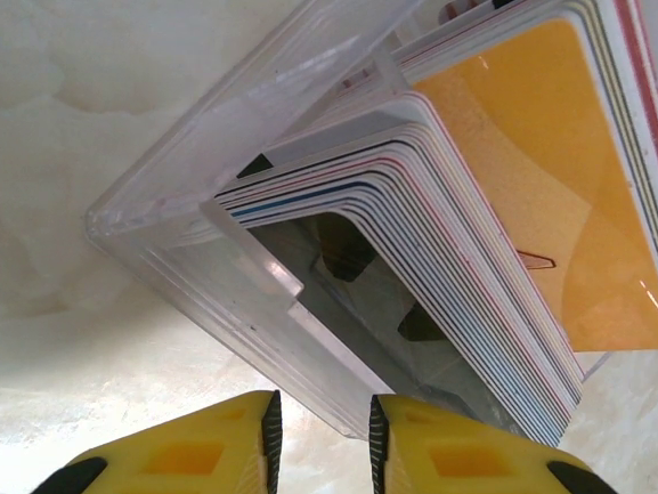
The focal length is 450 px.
(1) The spot at pixel (x=606, y=25) is how far from the camera?
Solution: 65 mm
(2) Which object, the spot at pixel (x=268, y=388) or the spot at pixel (x=500, y=364), has more distance to the camera?
Solution: the spot at pixel (x=268, y=388)
(3) Depth estimate for the spot at pixel (x=415, y=159), please.
Solution: 66 mm
(4) How far away does the spot at pixel (x=397, y=415) sit from the point where this was shot?
Solution: 78 mm
(5) So how far away from us is the spot at pixel (x=90, y=111) in this picture?
Solution: 93 mm
(6) What's the range from the camera to the spot at pixel (x=330, y=143)?
Solution: 75 mm
(7) how far away is the spot at pixel (x=397, y=415) from the spot at pixel (x=90, y=111)
Solution: 86 mm
